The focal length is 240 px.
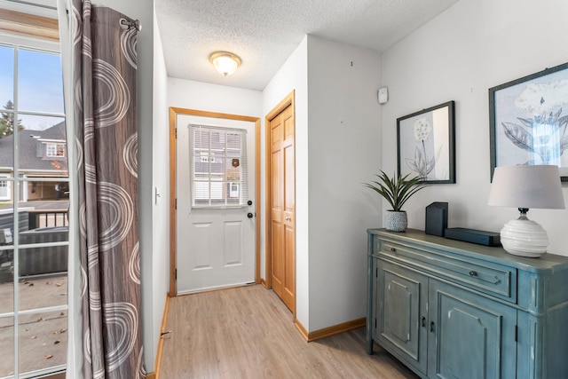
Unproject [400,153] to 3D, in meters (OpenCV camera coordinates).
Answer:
(1.02, -0.32, 2.11)

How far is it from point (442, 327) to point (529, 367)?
374 mm

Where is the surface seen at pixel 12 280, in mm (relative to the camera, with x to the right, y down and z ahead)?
(-1381, 466, 1236)

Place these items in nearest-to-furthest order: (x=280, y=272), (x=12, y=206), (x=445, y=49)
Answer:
(x=12, y=206) → (x=445, y=49) → (x=280, y=272)

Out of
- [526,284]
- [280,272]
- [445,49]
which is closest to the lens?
[526,284]

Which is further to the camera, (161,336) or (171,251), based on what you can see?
(171,251)

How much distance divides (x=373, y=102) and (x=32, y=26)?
7.76 feet

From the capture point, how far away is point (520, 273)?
103cm

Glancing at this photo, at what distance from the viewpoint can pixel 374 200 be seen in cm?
226

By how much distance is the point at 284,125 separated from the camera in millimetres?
2584

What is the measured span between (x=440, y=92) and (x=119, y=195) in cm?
225

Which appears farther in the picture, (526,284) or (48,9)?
(48,9)

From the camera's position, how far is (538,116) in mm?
1296

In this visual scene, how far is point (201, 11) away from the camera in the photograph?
176cm

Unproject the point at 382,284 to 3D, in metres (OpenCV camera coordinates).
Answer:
(0.71, 0.69, 1.76)

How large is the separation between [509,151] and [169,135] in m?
2.92

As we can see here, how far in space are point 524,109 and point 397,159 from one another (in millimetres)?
886

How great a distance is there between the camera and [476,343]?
3.90ft

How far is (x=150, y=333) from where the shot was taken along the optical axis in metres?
1.50

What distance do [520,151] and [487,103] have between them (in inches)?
14.6

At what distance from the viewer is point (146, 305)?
1.50m

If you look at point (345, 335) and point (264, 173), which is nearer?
point (345, 335)

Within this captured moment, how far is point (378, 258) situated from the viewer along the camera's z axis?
1.80 metres
